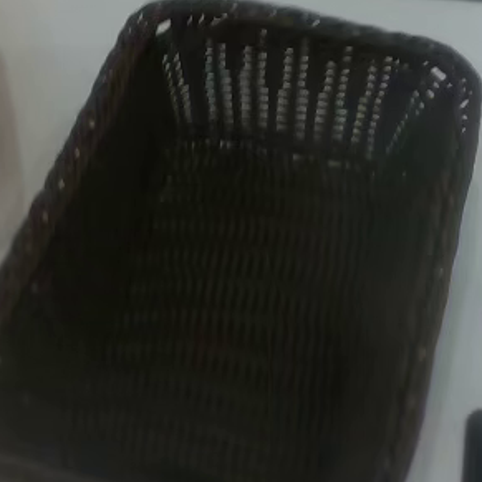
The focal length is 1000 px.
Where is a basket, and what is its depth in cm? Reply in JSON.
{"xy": [194, 358], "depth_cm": 54.1}
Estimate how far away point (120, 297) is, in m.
0.565
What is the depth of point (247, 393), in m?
0.528
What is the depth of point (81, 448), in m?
0.506
